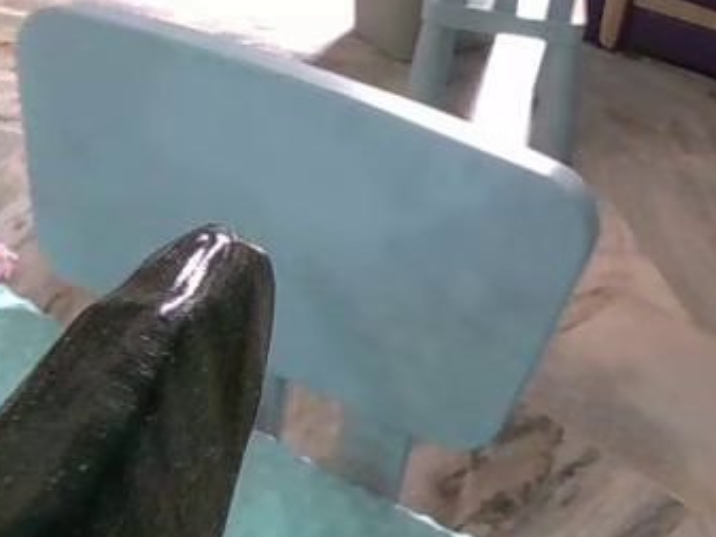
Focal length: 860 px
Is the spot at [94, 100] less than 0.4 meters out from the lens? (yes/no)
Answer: no
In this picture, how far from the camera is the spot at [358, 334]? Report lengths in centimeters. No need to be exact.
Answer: 53 centimeters
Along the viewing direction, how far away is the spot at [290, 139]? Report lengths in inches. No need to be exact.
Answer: 20 inches
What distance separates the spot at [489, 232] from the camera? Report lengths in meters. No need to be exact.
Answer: 0.47 meters
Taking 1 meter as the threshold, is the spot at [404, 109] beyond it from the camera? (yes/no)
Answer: no
